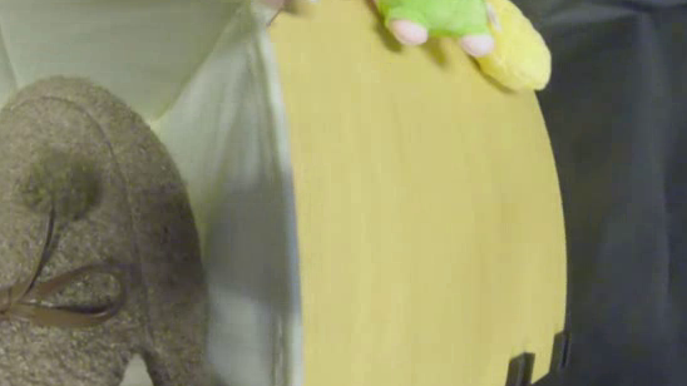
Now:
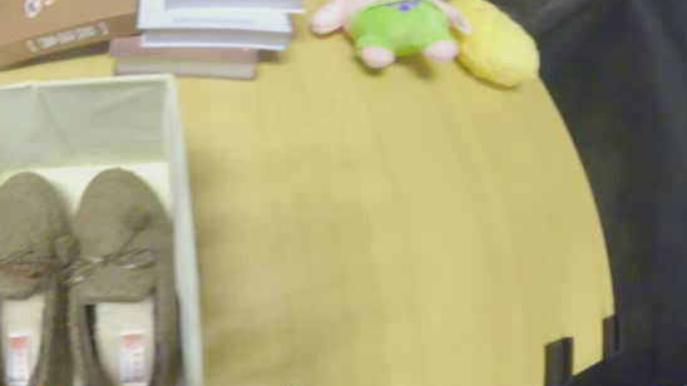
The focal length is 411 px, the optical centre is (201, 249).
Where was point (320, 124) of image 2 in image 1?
[335, 99]
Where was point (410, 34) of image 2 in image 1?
[453, 18]
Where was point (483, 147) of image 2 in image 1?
[486, 152]
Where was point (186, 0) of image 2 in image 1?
out of view
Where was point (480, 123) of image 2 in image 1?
[485, 125]
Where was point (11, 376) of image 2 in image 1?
out of view
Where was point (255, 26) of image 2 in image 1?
out of view
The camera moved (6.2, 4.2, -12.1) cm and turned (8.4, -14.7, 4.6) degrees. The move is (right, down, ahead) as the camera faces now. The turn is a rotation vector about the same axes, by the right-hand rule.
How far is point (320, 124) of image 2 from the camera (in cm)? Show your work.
In image 1: (335, 99)
Lens distortion: too large to triangulate
Estimated depth ≈ 44.7 cm
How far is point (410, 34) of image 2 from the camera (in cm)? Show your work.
In image 1: (453, 18)
Lens distortion: too large to triangulate
Estimated depth ≈ 39.8 cm
